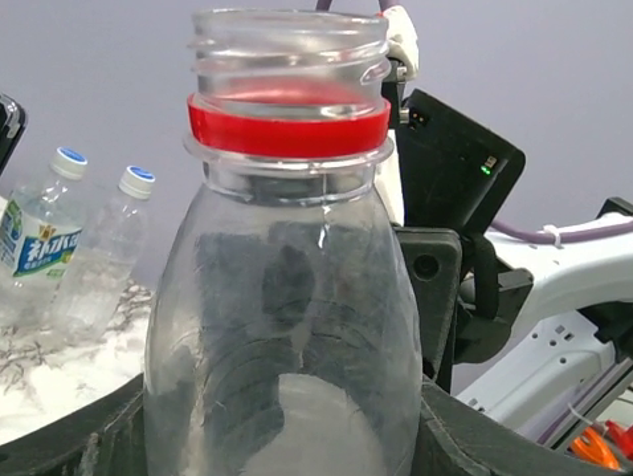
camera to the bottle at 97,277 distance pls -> About 22.2 inches.
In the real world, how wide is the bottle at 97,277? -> About 2.3 inches.
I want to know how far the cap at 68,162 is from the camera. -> About 19.4 inches.
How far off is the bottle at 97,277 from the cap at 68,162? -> About 5.0 inches.
